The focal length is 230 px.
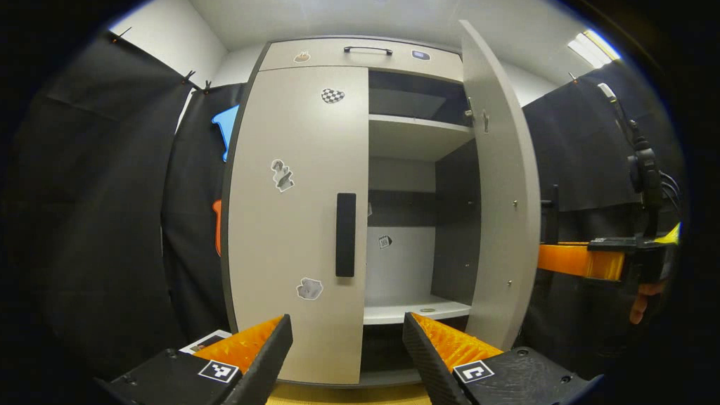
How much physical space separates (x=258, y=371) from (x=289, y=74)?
0.51 meters

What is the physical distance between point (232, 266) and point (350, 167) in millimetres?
280

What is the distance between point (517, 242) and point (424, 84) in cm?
43.5

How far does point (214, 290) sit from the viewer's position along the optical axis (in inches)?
25.26

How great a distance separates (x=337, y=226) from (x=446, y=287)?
0.41 m

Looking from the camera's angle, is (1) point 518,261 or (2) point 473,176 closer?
(1) point 518,261

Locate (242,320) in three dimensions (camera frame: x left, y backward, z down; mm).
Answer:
(216, -315, 241)

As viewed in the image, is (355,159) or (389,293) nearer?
(355,159)

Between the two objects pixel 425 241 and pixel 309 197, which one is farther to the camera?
pixel 425 241

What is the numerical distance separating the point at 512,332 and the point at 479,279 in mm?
147

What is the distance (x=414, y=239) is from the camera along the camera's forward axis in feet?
2.15

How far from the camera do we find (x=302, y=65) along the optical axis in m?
0.39

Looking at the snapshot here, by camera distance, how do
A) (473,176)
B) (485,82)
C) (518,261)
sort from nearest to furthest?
1. (518,261)
2. (485,82)
3. (473,176)

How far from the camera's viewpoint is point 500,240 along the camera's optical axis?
327 mm

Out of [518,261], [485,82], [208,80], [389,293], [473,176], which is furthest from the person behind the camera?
[208,80]

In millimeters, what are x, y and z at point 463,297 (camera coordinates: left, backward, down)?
(-240, -435, 243)

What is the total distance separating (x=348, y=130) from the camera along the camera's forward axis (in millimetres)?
374

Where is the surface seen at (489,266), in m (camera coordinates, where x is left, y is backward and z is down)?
(-0.240, -0.349, 0.129)

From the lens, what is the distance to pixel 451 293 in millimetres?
504

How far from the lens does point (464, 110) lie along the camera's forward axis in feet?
1.43

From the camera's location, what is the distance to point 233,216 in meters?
0.34

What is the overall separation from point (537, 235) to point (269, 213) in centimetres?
42.5

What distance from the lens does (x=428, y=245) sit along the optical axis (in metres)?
0.66
